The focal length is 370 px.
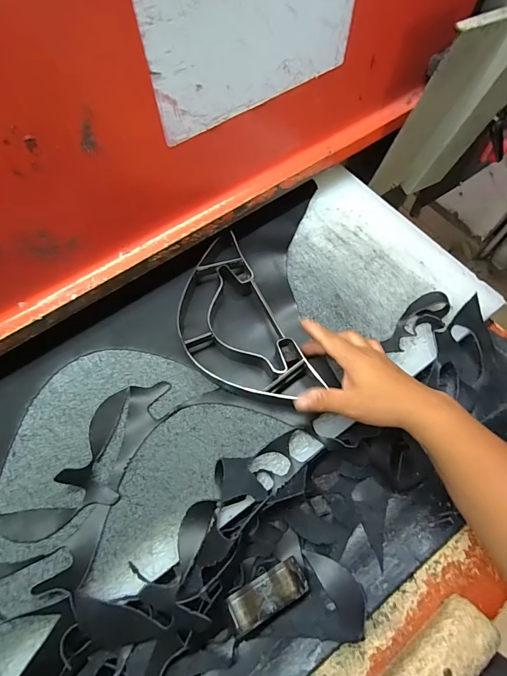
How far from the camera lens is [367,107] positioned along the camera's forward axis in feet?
1.732

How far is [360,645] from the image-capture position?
1.159 ft

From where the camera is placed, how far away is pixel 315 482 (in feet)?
1.416

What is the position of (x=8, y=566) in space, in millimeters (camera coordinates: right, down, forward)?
(-238, 222, 362)

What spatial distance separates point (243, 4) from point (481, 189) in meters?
1.618

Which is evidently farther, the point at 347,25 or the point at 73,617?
the point at 347,25

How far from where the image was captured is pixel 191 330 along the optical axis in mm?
492

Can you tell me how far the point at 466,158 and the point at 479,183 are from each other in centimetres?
99.2

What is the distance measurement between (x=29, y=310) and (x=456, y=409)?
45.6 cm

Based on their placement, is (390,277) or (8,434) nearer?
(8,434)

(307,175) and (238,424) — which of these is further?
(307,175)

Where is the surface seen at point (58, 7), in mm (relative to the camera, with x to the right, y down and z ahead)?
(-137, -233, 262)

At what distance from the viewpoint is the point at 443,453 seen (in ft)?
1.106

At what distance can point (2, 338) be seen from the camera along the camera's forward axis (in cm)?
40.4

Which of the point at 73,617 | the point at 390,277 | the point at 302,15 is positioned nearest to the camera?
the point at 73,617

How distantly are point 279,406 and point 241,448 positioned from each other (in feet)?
0.213

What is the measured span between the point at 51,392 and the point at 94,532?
168 mm

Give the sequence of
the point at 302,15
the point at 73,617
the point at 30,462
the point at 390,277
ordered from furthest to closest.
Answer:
the point at 390,277 → the point at 30,462 → the point at 302,15 → the point at 73,617

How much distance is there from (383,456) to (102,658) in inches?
13.20

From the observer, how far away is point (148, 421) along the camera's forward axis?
0.430m

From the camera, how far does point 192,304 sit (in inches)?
19.75

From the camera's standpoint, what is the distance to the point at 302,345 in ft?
1.492

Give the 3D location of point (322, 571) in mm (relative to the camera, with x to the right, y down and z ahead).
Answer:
(71, 241, 384)
